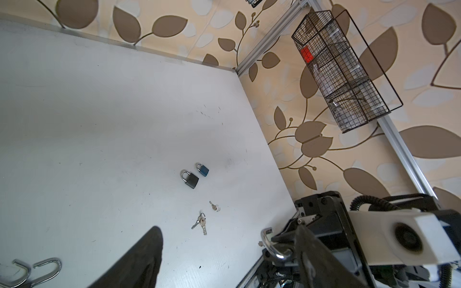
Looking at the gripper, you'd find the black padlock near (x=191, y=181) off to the left in this shot.
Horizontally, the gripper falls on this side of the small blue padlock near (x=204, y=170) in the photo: right
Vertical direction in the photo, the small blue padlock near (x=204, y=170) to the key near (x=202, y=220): down.
